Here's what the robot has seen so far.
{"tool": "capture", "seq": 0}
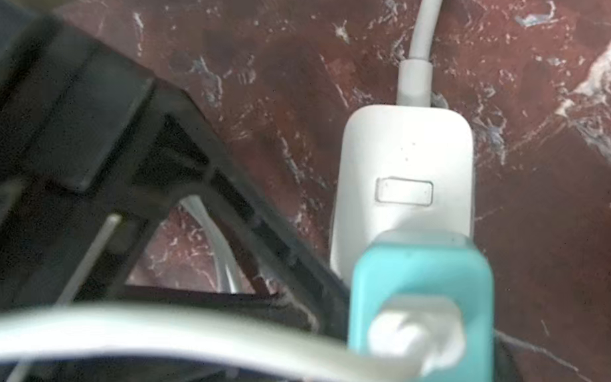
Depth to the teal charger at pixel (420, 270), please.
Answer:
8.0 centimetres
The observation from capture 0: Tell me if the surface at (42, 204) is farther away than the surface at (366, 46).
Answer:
no
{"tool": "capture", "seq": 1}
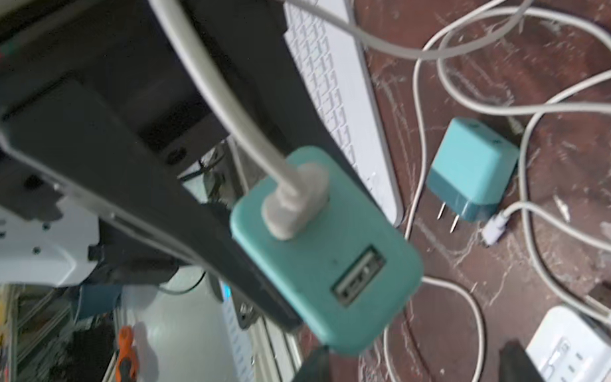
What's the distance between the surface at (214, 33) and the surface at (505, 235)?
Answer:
20.0 centimetres
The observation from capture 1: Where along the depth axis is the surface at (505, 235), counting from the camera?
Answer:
25.2 centimetres
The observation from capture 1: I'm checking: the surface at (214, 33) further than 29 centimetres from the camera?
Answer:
no
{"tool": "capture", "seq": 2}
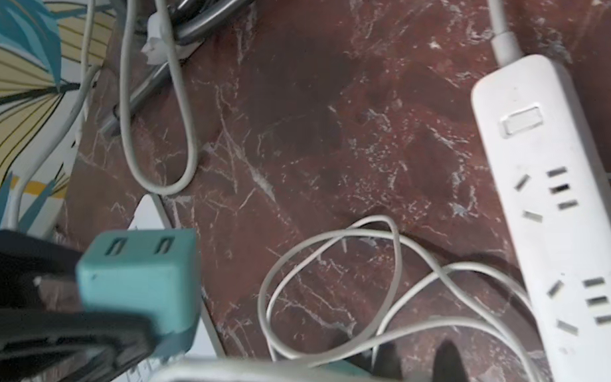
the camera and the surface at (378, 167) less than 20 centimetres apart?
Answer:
no
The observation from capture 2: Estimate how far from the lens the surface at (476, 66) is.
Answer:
21.5 centimetres
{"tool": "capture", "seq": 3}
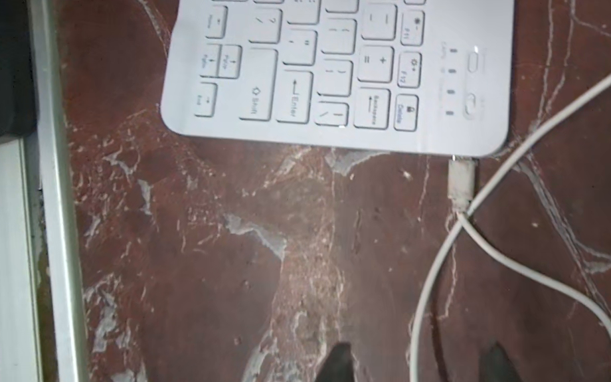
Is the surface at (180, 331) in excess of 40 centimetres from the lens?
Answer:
no
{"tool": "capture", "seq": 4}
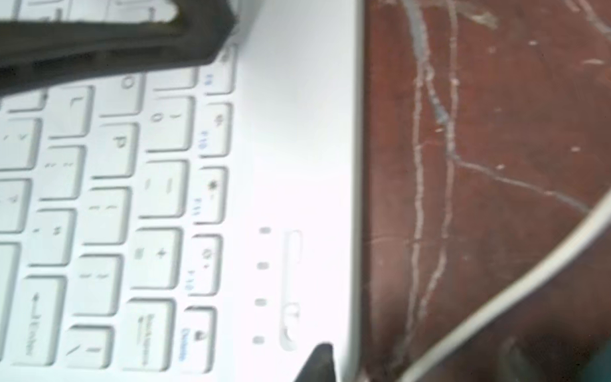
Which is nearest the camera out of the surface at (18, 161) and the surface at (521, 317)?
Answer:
the surface at (521, 317)
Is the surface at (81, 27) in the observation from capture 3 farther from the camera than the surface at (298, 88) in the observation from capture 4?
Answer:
yes
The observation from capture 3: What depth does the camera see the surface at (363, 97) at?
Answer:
18.1 centimetres
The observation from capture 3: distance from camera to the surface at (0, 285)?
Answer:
24.9 centimetres
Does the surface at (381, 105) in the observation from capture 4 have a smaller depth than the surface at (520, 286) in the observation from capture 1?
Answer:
yes
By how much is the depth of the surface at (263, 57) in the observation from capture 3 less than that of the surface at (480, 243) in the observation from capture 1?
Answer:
7.0 centimetres
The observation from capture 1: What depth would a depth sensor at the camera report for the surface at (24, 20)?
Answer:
12.7 centimetres
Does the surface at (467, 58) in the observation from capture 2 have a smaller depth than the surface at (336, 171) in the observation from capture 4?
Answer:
no
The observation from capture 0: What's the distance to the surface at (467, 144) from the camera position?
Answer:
12.6 centimetres
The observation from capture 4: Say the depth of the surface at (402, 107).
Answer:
11.7 centimetres
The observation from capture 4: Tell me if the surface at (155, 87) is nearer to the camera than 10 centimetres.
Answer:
no
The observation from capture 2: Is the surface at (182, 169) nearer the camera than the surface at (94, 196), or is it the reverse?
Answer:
the surface at (182, 169)
